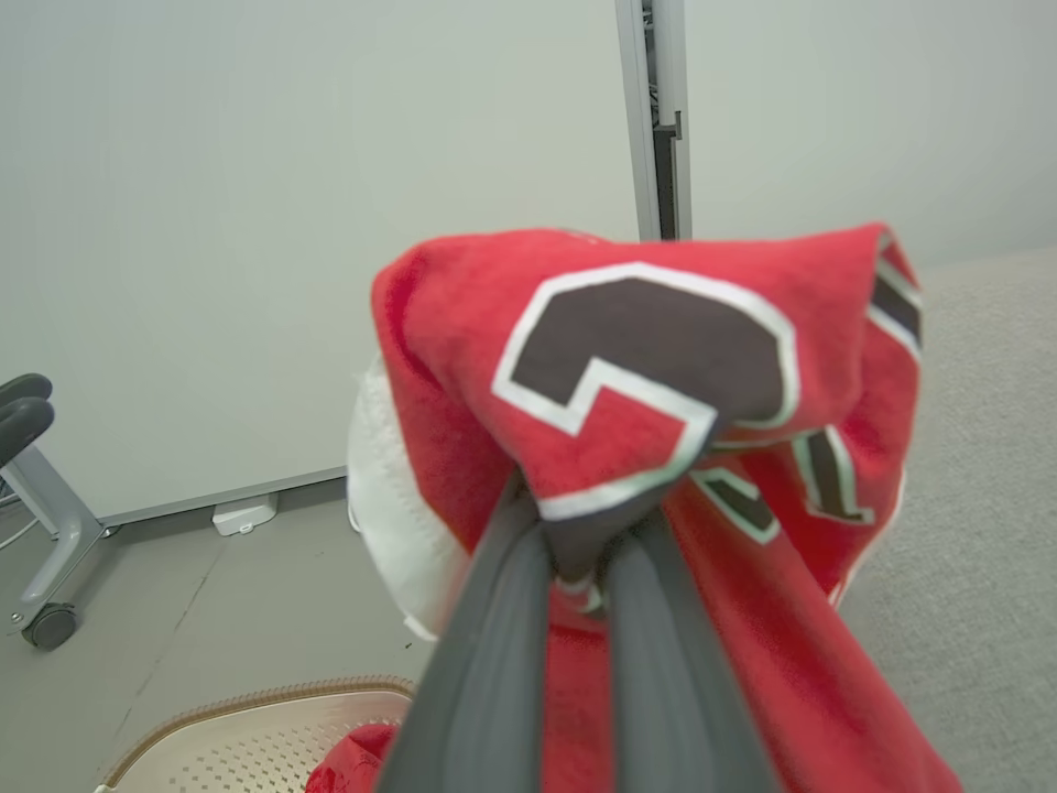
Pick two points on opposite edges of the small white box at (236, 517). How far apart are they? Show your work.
True span ~ 10.0 cm
Edge pixels: (212, 523), (276, 508)
Apparent span = sqrt((276 - 212)**2 + (523 - 508)**2) = 66 px
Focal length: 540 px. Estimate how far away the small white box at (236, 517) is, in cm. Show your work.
Distance = focal length * true span / apparent span = 540 * 10.0 / 66 = 81.8 cm
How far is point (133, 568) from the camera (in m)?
0.833
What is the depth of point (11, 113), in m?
0.547
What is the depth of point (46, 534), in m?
0.948
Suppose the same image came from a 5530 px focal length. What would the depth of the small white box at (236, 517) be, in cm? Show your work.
Distance = focal length * true span / apparent span = 5530 * 10.0 / 66 = 837.9 cm
